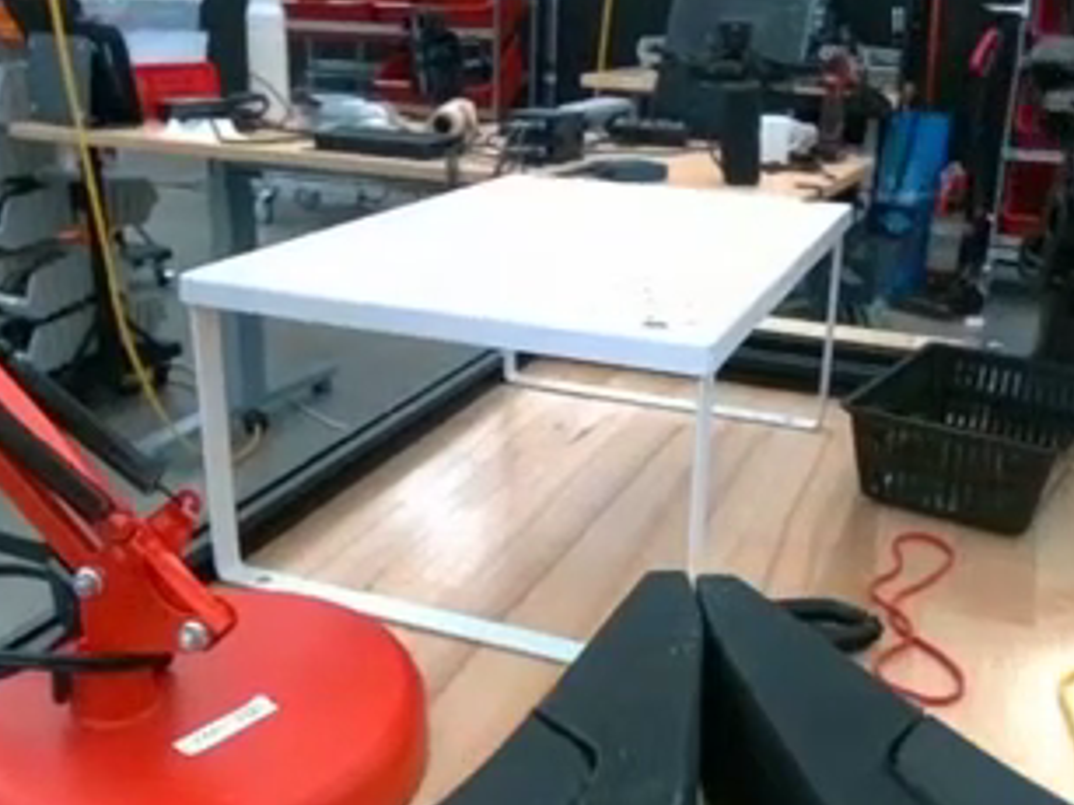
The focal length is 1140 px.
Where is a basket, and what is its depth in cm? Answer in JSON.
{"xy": [939, 460], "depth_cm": 57.4}
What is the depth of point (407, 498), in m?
0.584
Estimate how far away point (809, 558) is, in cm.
53.8
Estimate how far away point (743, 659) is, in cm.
8.6
